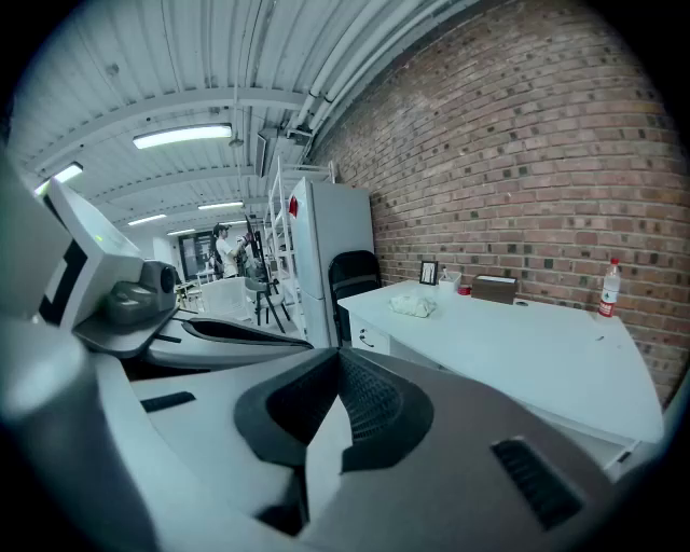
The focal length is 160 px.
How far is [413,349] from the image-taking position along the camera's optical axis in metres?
0.417

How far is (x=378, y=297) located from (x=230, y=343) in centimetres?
84.3

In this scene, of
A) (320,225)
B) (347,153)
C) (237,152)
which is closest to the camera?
(320,225)

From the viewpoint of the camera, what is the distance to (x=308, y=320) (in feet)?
4.754

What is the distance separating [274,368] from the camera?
0.228 ft

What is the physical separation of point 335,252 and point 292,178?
110.8 cm

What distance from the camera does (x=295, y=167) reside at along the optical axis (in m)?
1.525

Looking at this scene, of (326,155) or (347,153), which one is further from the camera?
(326,155)

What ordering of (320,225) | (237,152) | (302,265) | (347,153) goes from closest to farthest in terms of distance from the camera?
(320,225), (302,265), (347,153), (237,152)

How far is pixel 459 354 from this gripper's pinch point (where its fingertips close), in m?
0.425

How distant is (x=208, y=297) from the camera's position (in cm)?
141.7

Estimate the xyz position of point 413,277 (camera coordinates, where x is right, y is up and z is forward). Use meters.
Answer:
(0.509, -0.049, 1.111)

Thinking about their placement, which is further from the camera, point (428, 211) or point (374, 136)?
point (374, 136)

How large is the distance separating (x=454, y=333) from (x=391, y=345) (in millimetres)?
259

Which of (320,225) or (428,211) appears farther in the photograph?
(320,225)

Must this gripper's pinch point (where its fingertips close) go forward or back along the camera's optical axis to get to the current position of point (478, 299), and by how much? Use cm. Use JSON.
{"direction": "forward", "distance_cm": 52.3}

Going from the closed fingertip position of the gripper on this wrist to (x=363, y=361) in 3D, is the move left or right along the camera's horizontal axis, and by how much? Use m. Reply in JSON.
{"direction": "right", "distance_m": 0.019}

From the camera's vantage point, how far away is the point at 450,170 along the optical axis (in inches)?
28.56

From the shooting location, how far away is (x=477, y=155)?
0.576m

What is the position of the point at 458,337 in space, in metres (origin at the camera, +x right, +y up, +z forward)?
(0.348, -0.202, 0.407)

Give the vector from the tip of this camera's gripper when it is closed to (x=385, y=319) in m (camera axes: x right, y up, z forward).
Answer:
(0.174, -0.137, 0.501)

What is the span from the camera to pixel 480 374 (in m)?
0.260

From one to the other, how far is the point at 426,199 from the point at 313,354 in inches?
43.23

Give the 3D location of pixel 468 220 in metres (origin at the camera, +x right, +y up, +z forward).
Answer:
(0.665, 0.267, 0.714)

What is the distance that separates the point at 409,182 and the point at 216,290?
2.018 metres

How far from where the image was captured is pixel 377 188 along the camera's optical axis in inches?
48.98

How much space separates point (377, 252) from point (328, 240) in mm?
504
